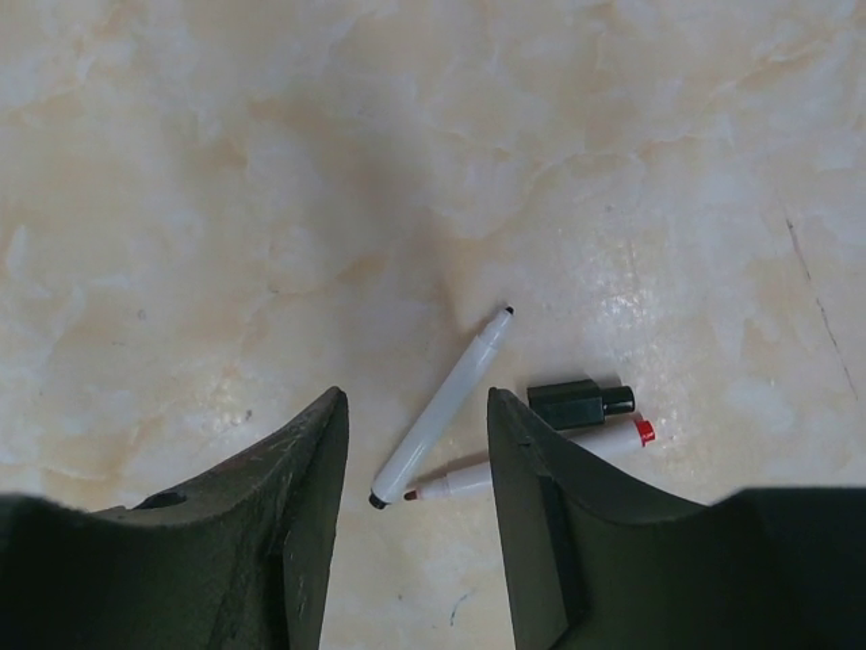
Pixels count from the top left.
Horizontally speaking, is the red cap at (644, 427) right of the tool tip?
yes
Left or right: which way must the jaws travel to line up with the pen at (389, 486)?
left
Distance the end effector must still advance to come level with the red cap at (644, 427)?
0.4 in
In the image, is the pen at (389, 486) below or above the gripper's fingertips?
below
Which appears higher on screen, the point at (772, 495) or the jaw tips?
the jaw tips
